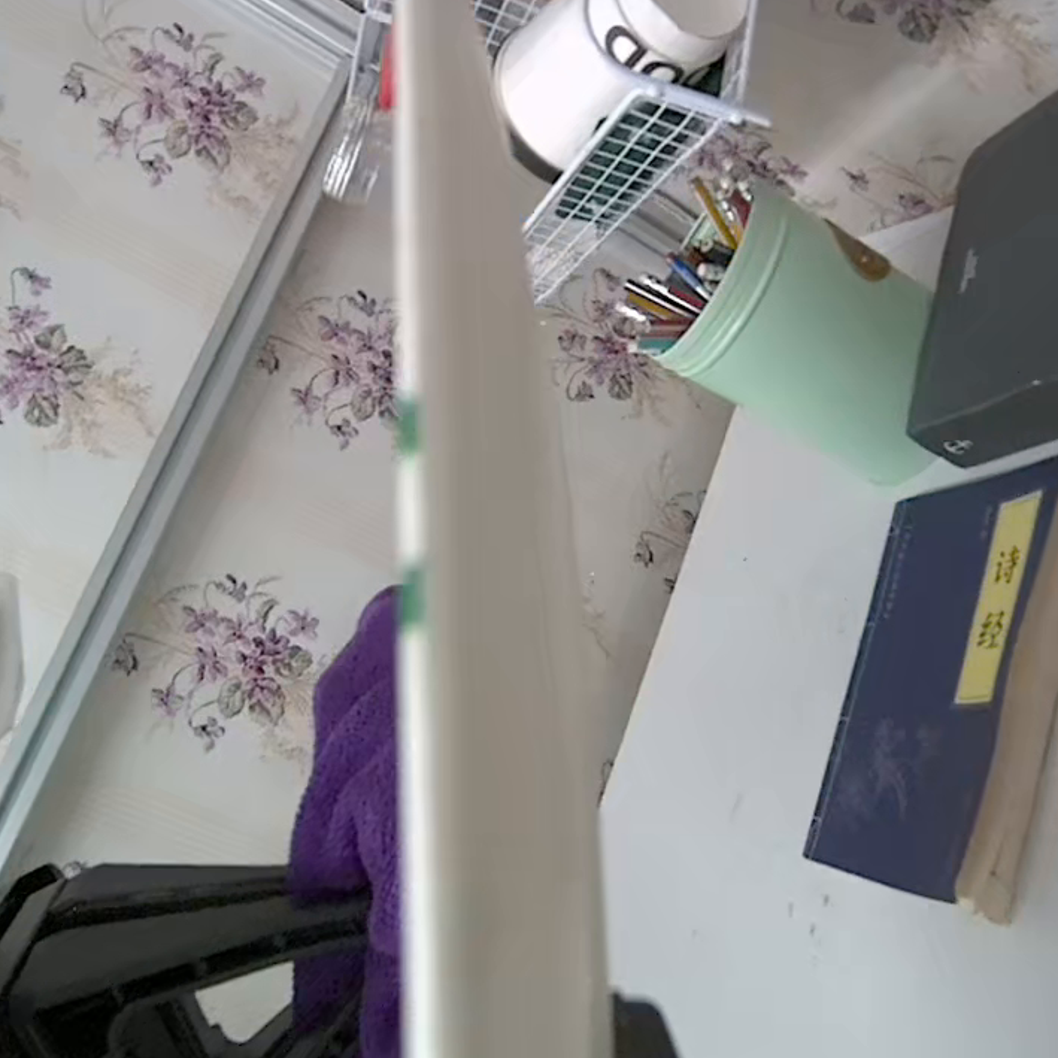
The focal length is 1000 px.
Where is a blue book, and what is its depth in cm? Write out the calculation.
Location: (946, 681)
Edge pixels: (905, 891), (1003, 472)
Size in pixels = √((1003 - 905)² + (891 - 472)²) = 430 px
Real size ≈ 18.6 cm
Depth = focal length · real size / size in pixels = 1000 · 18.6 / 430 = 43.3 cm
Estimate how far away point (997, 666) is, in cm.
42.7
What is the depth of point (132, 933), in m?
0.198
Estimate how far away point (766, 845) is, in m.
0.553
